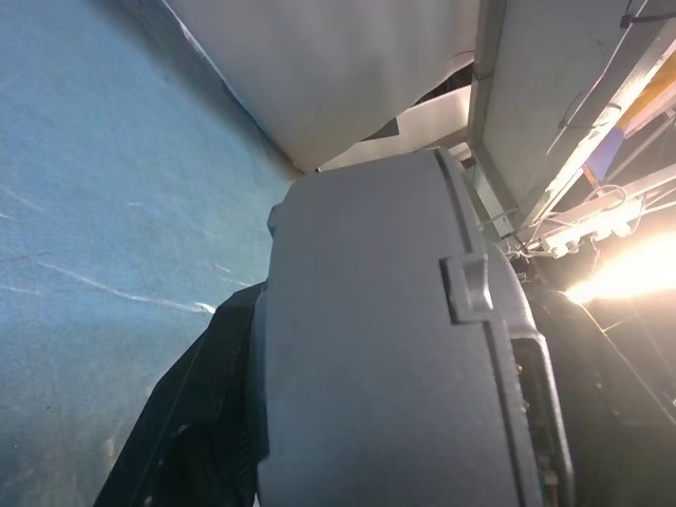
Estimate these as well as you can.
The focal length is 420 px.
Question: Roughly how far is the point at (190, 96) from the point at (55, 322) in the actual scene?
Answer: 0.364 m

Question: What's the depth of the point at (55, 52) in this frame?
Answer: 0.245 m

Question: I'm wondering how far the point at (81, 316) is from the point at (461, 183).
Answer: 0.167 m

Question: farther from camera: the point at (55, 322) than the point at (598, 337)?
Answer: Yes

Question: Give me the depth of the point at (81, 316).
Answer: 0.172 m

